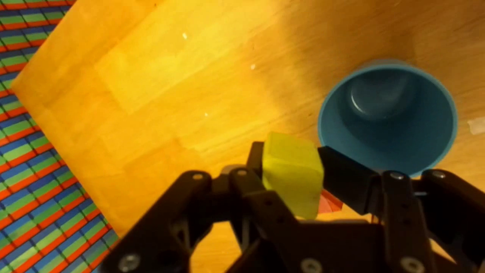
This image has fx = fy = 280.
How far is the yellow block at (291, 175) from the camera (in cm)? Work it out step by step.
Real span: about 2.8 cm
Endpoints: (263, 170), (322, 181)
Apparent span = sqrt((322 - 263)^2 + (181 - 170)^2) = 60 px
Depth = focal length * real span / apparent span = 280 * 2.8 / 60 = 13.1 cm
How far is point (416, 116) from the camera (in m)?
0.230
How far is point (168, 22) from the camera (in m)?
0.306
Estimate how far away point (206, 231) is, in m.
0.120
